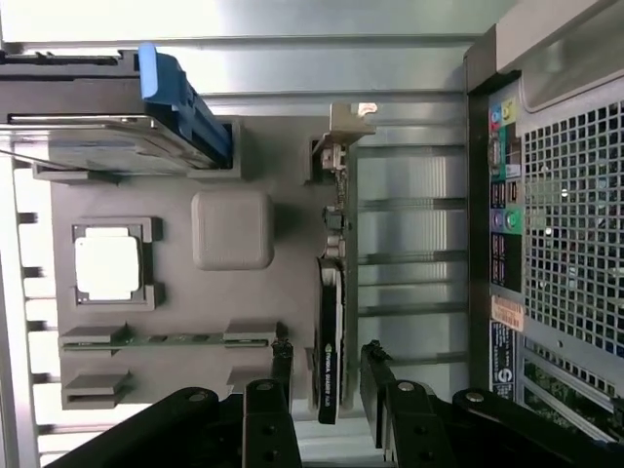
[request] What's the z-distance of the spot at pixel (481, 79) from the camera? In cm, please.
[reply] Somewhere near 24.9 centimetres.
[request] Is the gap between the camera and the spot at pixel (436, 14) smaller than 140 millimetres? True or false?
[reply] false
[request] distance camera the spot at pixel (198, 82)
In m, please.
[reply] Roughly 0.276 metres.
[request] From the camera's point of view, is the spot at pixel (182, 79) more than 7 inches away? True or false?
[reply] false
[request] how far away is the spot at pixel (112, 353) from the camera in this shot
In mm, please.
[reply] It's 256 millimetres away.
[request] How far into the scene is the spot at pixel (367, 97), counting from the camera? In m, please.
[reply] Its depth is about 0.282 metres.
